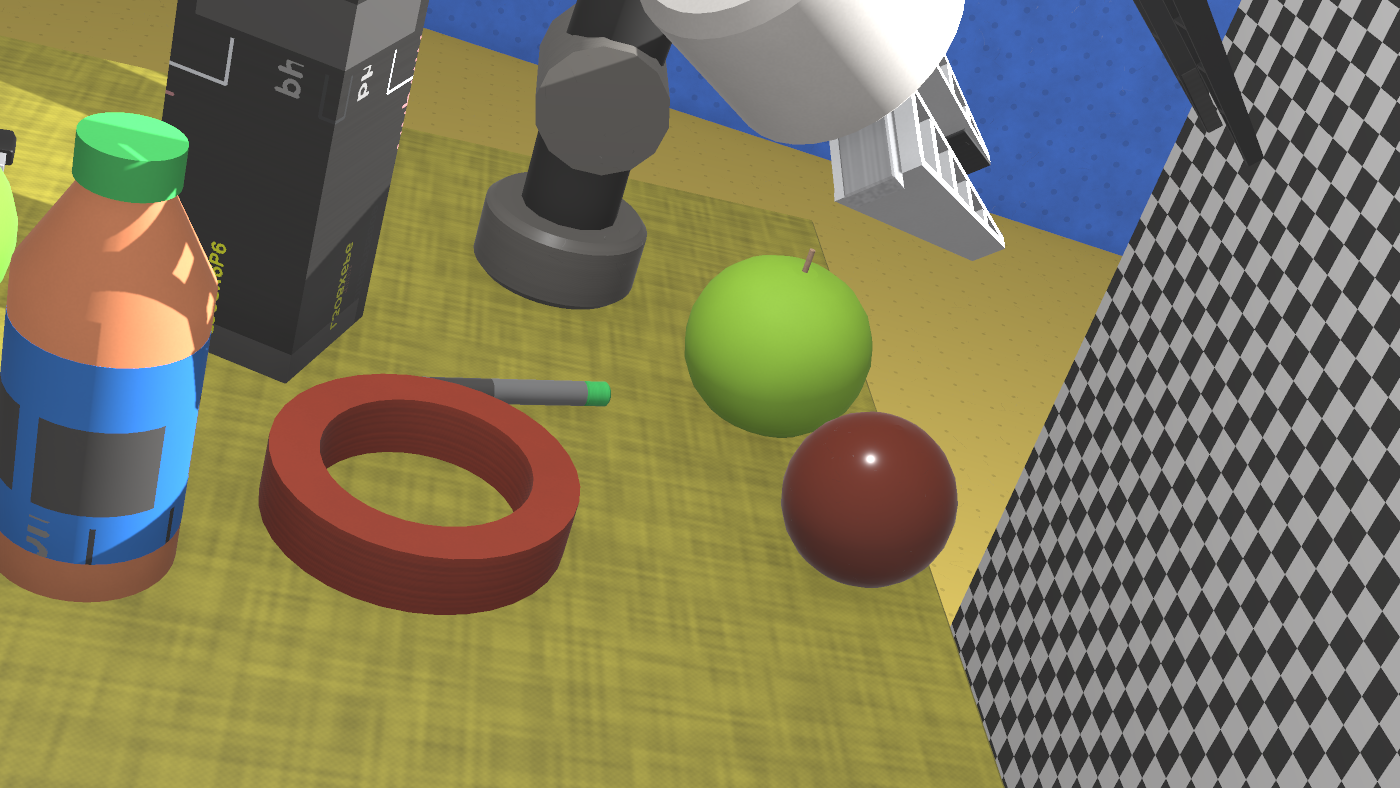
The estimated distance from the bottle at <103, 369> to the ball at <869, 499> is 0.266 meters.
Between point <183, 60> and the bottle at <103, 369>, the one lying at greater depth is point <183, 60>.
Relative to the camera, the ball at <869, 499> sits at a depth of 0.594 meters.
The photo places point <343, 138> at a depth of 0.600 meters.
